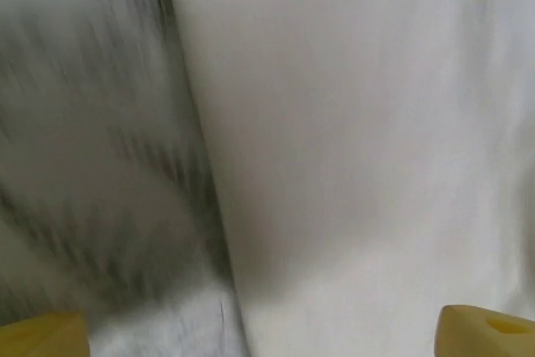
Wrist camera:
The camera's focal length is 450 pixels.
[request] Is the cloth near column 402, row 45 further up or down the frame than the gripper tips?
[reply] up
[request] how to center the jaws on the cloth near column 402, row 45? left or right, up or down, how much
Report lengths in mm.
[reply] right 45 mm / up 43 mm
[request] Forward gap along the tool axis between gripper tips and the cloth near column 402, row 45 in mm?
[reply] about 74 mm
